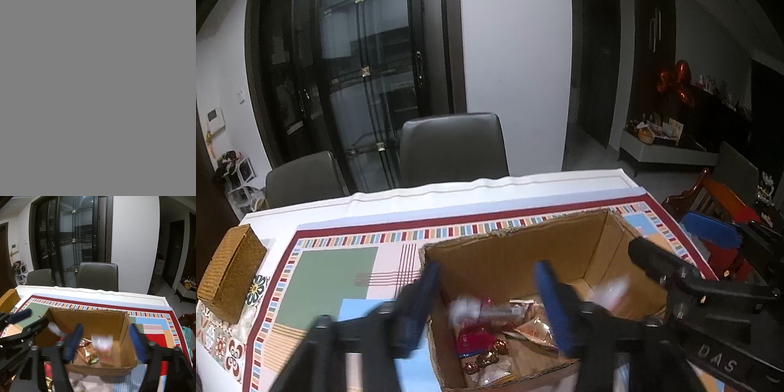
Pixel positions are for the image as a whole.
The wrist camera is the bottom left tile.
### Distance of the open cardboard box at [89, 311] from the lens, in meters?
0.245 m

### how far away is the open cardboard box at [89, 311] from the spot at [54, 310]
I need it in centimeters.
11.2 cm

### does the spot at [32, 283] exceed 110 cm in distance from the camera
no

